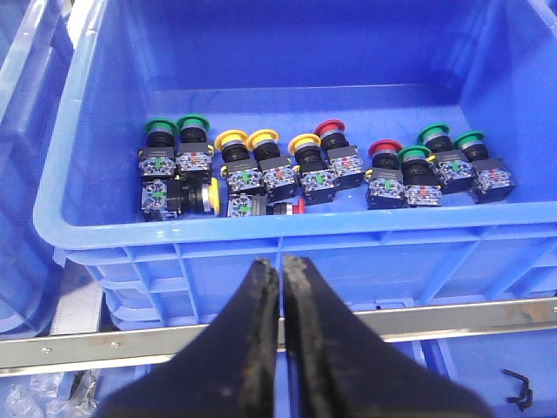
distance to pixel [203, 134] minus distance to pixel [258, 324]: 395 millimetres.
distance from camera to pixel [540, 209]: 273 millimetres.
range to pixel [312, 238]: 272 millimetres.
farthest of pixel [457, 79] and pixel [61, 317]: Pixel [457, 79].
camera range to pixel [447, 302]: 390 millimetres.
